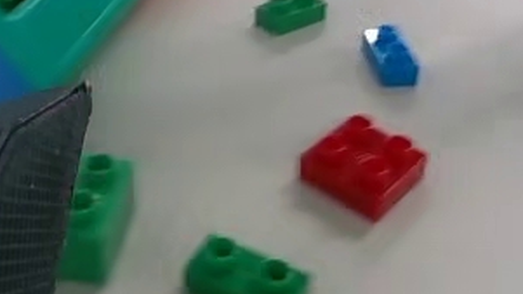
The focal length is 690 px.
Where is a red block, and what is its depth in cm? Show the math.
Position in the image: (367, 167)
Edges: (321, 139), (408, 190)
Size in the image = sqrt((408 - 321)**2 + (190 - 139)**2) = 101 px
Real size ~ 3.4 cm
Distance = focal length * real size / size in the image = 690 * 3.4 / 101 = 23.2 cm
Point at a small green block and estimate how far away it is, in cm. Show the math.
Position in the image: (105, 181)
Edges: (87, 280), (112, 158)
Size in the image = sqrt((112 - 87)**2 + (280 - 158)**2) = 125 px
Real size ~ 3.5 cm
Distance = focal length * real size / size in the image = 690 * 3.5 / 125 = 19.3 cm
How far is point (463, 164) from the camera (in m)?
0.245
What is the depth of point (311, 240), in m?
0.212
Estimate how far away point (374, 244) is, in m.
0.212
